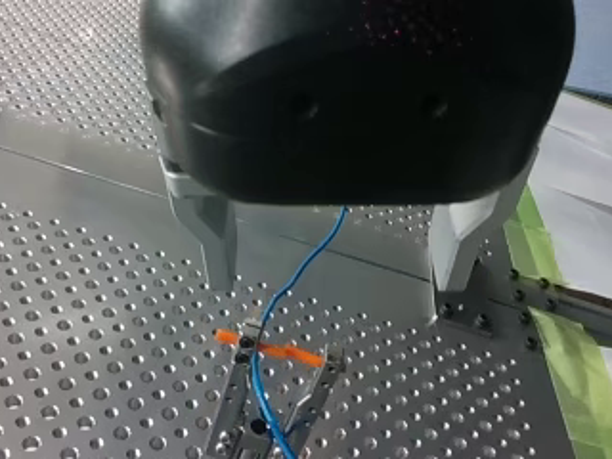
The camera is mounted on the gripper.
**Question:** From the camera's point of view, which is nearer: the fork clip @ (230, 410) or point (29, 360)? Use a full sentence.
**Answer:** Of the fork clip @ (230, 410) and point (29, 360), the shallower in depth is the fork clip @ (230, 410).

**Question:** How far is point (410, 232) from me, looking through this camera? Use a full sentence.
**Answer:** The camera sees point (410, 232) at a depth of 552 millimetres.

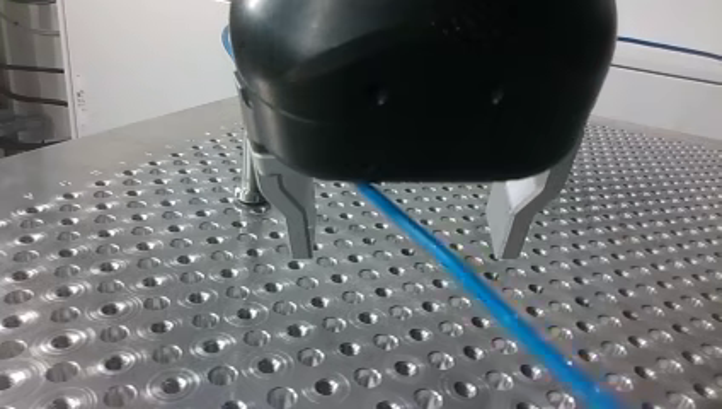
**Question:** From the camera's point of view, which is nearer: point (77, 385) or point (676, 370)? Use a full sentence.
**Answer:** Of point (77, 385) and point (676, 370), the shallower in depth is point (77, 385).

**Question:** How far is point (16, 133) from me, looking through this camera? Use a full sentence.
**Answer:** The camera sees point (16, 133) at a depth of 1804 millimetres.

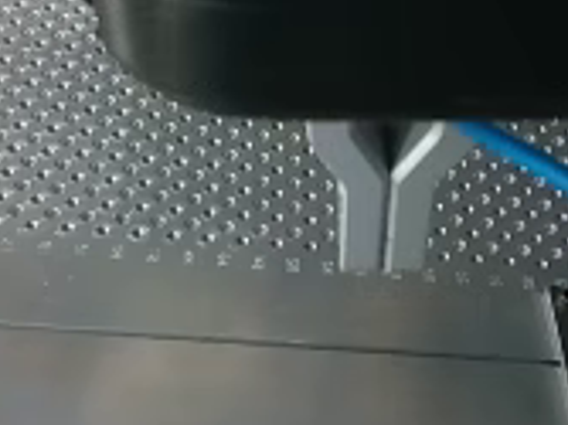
**Question:** From the camera's point of view, which is nearer: point (399, 317) or point (212, 120)? Use a full sentence.
**Answer:** Of point (399, 317) and point (212, 120), the shallower in depth is point (399, 317).

**Question:** How far is point (307, 416) from me, looking through this camera? Use a full sentence.
**Answer:** The camera sees point (307, 416) at a depth of 526 millimetres.

